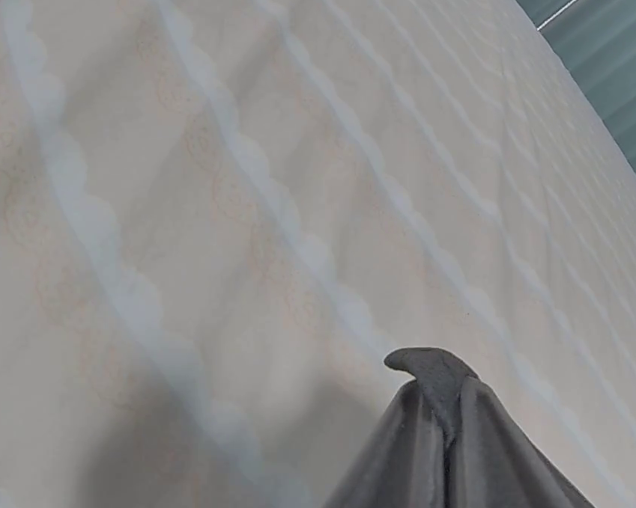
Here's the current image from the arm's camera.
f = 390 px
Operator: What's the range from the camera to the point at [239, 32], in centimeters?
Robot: ~21.1 centimeters
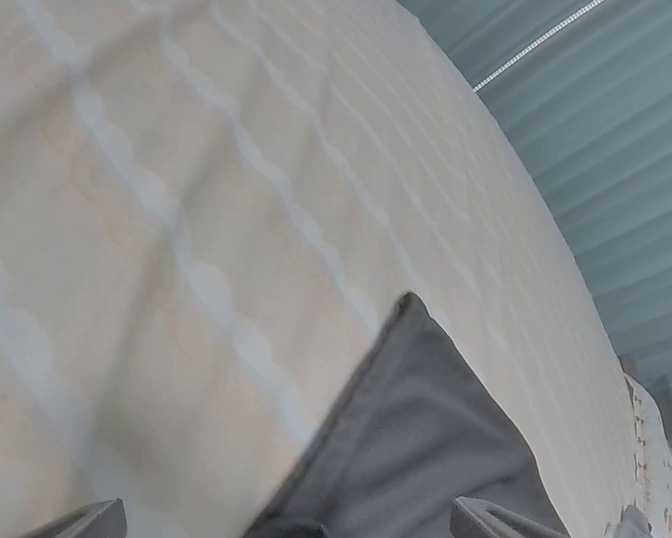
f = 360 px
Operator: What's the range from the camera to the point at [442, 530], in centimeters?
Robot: ~16.5 centimeters
